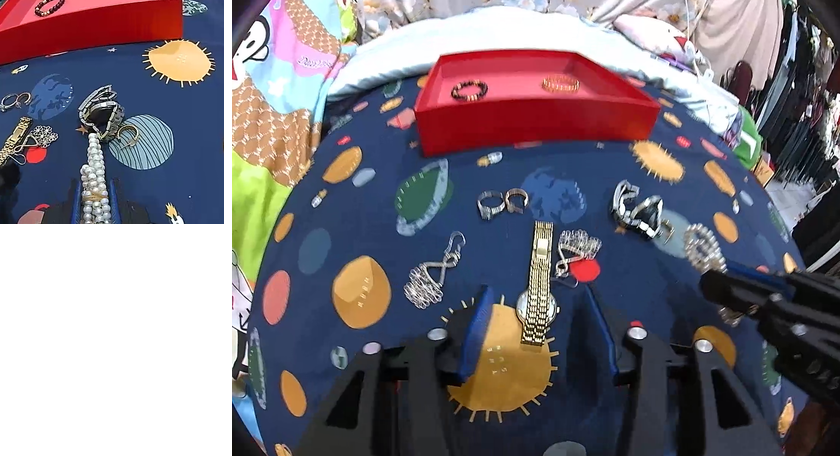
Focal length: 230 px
### distance from camera to the silver watch at pixel (103, 113), in cm?
17.4 cm

### Could you figure out which of the surface at (98, 208) and the surface at (159, 181) is farther away?
the surface at (159, 181)

### Which is further into the scene, the surface at (67, 27) or the surface at (72, 143)?
the surface at (67, 27)

